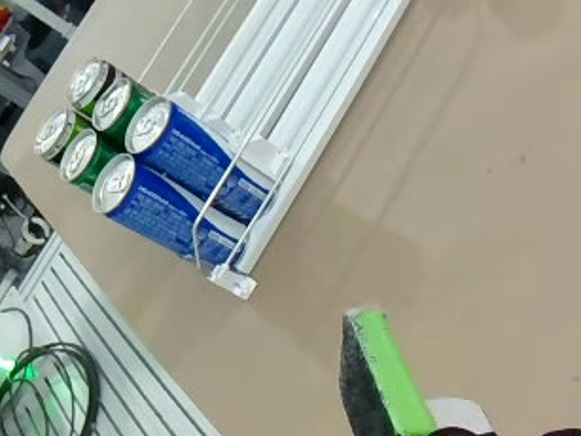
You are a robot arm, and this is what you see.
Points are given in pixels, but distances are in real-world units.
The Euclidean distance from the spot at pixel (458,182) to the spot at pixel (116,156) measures 26.3 centimeters.
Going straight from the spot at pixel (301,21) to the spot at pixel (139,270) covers 31.8 centimeters.
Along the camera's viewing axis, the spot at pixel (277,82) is 64.9 centimeters out.
